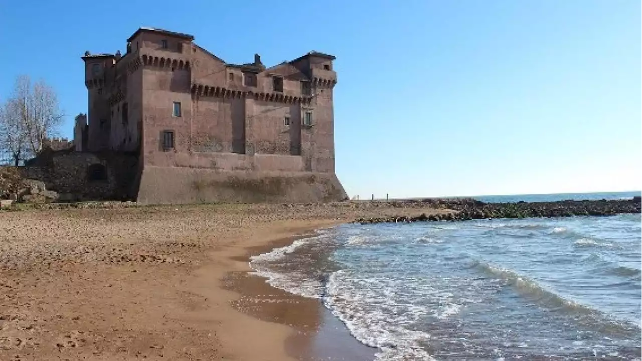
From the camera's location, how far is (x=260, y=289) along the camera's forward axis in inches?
450

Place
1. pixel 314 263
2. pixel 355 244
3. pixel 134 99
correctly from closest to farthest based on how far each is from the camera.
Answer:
pixel 314 263 < pixel 355 244 < pixel 134 99

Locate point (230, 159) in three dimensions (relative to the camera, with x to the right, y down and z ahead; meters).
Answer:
(-7.50, -1.77, 43.91)

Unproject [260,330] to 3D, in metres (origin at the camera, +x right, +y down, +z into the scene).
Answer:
(-0.90, 2.23, 7.90)

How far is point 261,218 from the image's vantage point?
31844 millimetres

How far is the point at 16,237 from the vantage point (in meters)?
16.7

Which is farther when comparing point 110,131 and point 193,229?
point 110,131

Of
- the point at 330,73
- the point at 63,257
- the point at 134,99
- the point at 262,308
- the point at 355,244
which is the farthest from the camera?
the point at 330,73

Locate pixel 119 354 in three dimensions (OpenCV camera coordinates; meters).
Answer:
(-2.30, 1.98, 6.03)

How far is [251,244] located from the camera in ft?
68.0

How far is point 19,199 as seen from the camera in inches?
1276

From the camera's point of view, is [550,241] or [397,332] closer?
[397,332]

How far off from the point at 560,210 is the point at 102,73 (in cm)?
4444

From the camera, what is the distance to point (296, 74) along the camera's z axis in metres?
49.2

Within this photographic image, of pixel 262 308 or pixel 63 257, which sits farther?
pixel 63 257

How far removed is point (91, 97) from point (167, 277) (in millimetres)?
39237

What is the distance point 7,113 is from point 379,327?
161 ft

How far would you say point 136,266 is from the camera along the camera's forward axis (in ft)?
42.0

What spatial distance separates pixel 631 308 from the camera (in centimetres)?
988

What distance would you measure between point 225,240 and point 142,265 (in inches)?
325

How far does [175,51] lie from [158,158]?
840 cm

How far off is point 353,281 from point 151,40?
107 feet

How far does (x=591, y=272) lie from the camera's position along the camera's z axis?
47.8 ft
